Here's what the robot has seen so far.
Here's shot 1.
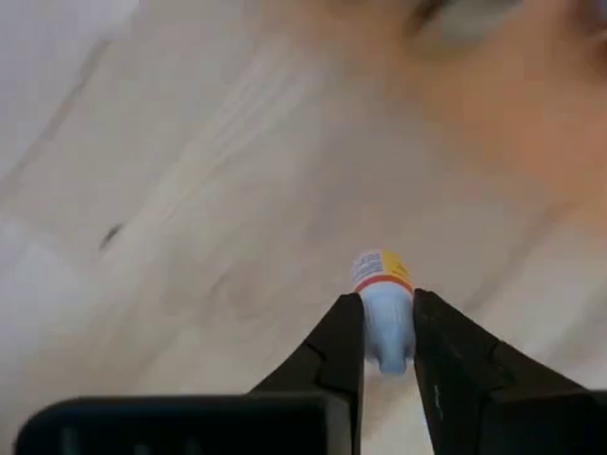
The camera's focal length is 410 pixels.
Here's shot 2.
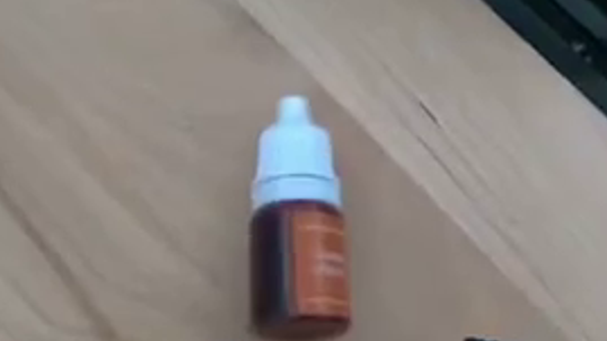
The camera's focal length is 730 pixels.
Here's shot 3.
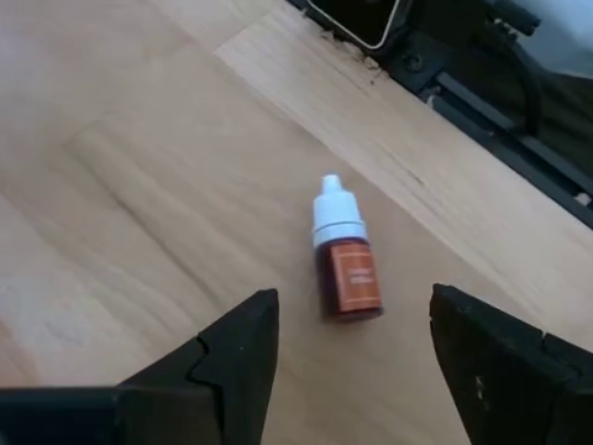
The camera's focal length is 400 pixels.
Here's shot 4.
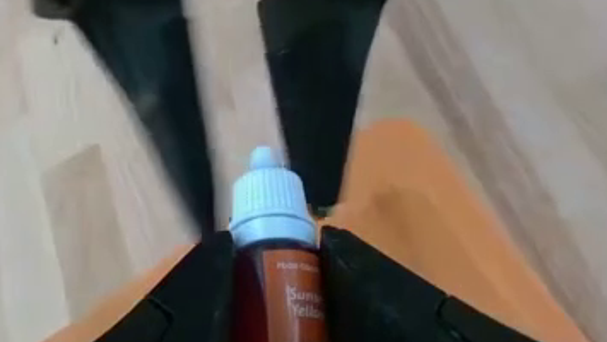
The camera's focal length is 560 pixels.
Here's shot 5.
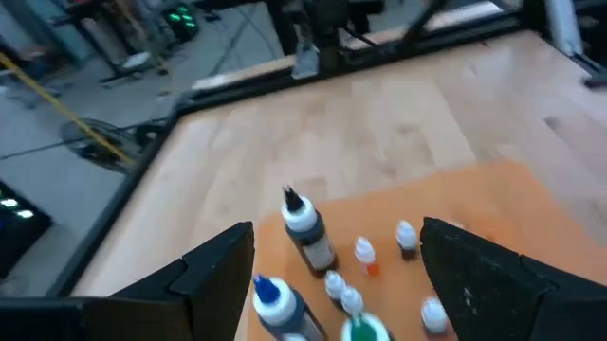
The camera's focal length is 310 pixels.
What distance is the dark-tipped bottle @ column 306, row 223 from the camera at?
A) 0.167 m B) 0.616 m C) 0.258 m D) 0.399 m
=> C
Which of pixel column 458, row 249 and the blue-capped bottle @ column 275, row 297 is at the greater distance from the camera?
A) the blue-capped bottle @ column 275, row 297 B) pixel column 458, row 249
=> A
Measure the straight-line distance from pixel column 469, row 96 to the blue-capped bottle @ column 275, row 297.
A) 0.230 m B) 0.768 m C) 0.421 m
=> C
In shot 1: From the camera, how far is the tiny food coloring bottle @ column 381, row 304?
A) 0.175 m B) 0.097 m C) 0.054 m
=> B
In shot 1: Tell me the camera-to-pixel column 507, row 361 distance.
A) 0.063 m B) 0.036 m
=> A
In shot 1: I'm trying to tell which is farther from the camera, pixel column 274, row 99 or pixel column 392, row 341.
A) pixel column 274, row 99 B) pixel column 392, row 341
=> A
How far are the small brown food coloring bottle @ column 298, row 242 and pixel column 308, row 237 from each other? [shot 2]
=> 0.002 m
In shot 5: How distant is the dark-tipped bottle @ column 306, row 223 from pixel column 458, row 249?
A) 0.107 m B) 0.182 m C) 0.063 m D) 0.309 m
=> B
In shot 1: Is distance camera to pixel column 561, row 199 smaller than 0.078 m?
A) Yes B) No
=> B
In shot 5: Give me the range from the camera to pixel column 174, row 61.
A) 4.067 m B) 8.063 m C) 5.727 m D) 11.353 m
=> A
